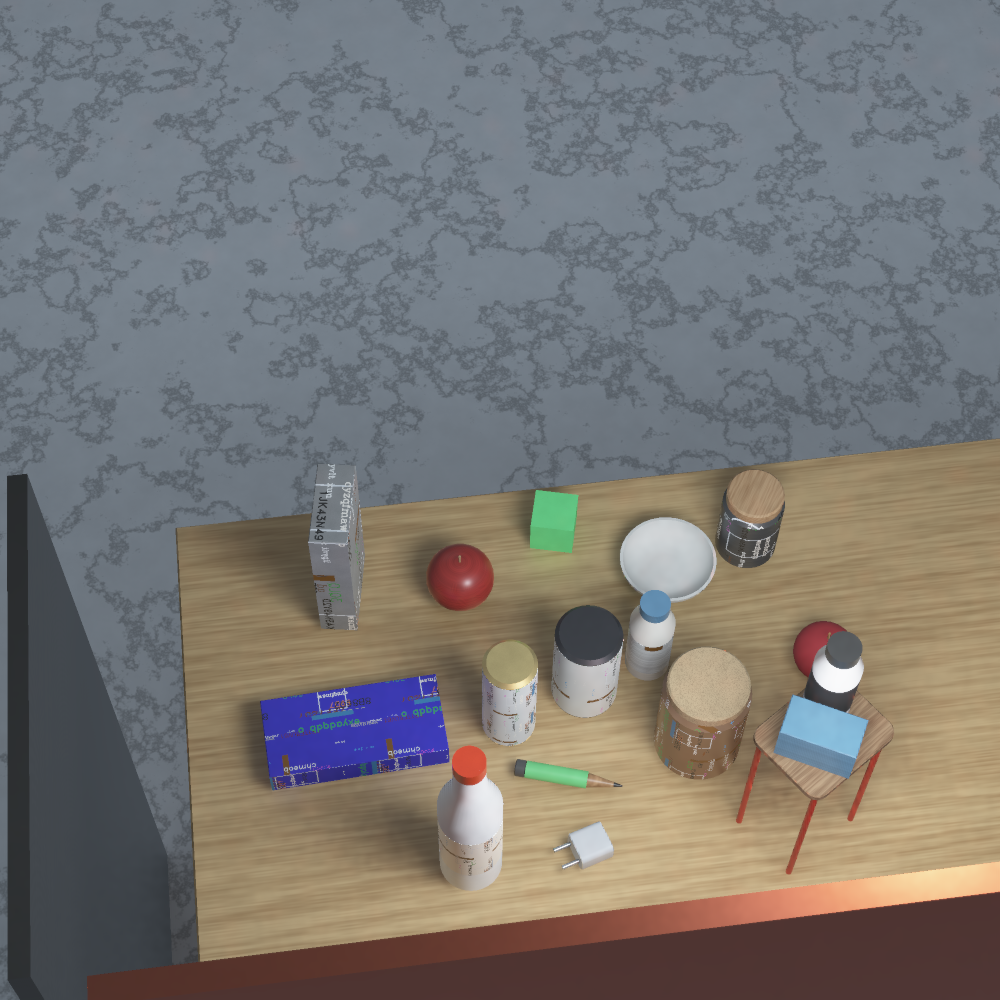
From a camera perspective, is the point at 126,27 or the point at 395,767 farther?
the point at 126,27

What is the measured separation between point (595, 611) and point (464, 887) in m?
0.291

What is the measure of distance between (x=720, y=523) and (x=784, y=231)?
1558 millimetres

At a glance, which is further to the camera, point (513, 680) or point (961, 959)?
point (513, 680)

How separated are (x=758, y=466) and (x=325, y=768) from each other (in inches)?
22.97

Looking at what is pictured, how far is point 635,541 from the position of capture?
206.5cm

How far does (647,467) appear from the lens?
321.9cm

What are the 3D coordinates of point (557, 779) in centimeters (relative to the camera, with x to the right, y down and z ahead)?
(5.6, 27.3, 192.4)

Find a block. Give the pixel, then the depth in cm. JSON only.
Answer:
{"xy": [553, 521], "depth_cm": 204.3}

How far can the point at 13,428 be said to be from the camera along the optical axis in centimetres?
325.2

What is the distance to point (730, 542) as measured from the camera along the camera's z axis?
2.031 m

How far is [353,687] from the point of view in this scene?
6.412 ft

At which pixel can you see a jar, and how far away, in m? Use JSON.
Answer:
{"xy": [750, 518], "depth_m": 1.981}

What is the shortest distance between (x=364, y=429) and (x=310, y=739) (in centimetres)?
137.6

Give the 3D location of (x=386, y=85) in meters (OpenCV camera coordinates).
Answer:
(-0.211, -0.771, 3.661)

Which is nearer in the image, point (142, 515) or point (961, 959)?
point (961, 959)

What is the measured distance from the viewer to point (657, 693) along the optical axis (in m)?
1.989

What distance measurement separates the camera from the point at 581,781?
1.921 meters

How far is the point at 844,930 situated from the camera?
4.293 ft
